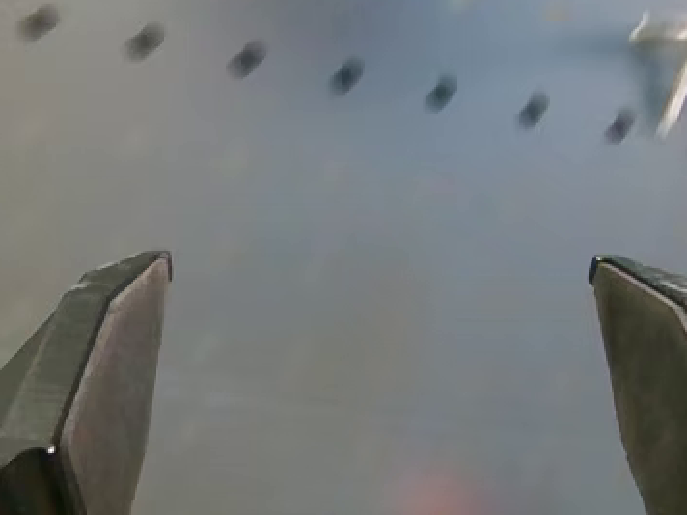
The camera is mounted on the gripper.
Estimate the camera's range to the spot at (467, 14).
19.6 centimeters
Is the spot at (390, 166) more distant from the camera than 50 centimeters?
No
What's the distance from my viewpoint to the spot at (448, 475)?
21.7 centimeters
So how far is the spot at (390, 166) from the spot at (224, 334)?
6.2 centimeters
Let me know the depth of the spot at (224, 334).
20.1 centimeters
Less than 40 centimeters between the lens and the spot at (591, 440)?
Yes
